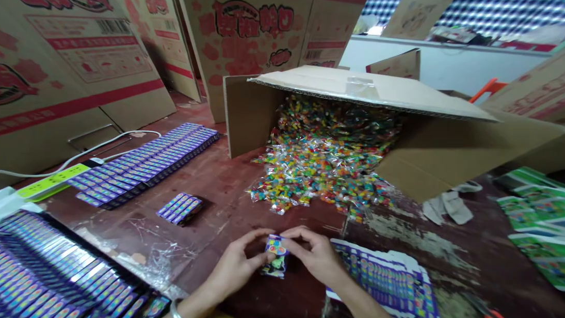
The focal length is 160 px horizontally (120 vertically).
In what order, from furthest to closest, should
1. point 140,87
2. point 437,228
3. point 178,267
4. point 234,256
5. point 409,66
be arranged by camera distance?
point 409,66 → point 140,87 → point 437,228 → point 178,267 → point 234,256

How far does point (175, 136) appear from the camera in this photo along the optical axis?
597 millimetres

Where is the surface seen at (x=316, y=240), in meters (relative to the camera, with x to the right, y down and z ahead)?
(0.059, 0.197, 0.301)

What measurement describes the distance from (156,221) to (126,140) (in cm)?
50.3

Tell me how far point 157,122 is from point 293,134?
651 mm

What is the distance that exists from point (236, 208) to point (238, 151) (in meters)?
0.235

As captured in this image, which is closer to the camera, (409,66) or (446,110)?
(446,110)

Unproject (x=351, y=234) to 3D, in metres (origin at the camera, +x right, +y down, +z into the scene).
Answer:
(0.176, 0.260, 0.439)

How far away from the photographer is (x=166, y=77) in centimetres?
98.3

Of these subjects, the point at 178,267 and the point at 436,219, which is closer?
the point at 178,267

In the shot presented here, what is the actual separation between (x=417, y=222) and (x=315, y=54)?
37.45 inches

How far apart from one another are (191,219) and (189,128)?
0.482 metres

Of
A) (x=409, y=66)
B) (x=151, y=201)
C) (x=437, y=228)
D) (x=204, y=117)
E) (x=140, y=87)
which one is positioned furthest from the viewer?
(x=409, y=66)

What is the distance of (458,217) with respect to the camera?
0.528 metres

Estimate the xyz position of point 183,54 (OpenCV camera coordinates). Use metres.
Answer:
(-0.460, -0.641, 0.709)

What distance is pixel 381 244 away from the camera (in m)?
0.433

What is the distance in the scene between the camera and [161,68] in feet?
3.084

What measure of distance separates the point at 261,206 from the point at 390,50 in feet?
9.255

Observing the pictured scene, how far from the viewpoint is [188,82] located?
0.856 m

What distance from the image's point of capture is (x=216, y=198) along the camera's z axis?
0.462 metres

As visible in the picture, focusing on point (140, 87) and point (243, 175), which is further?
point (140, 87)

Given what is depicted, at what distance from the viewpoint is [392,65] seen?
80.31 inches

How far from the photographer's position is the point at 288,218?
0.445 m
